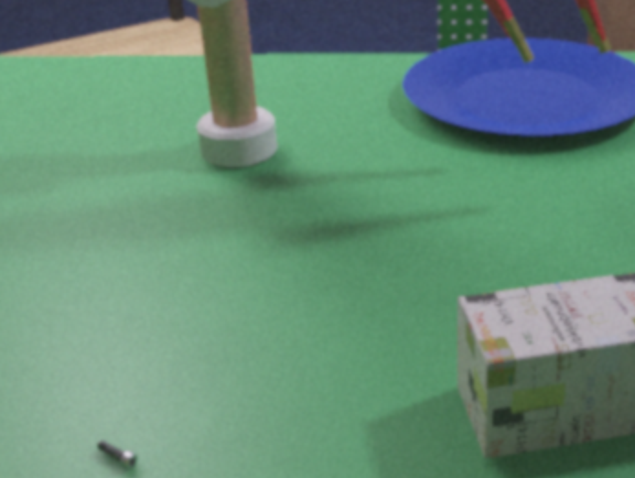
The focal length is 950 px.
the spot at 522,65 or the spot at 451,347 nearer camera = The spot at 451,347
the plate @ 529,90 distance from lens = 98 cm
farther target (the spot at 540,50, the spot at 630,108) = The spot at 540,50
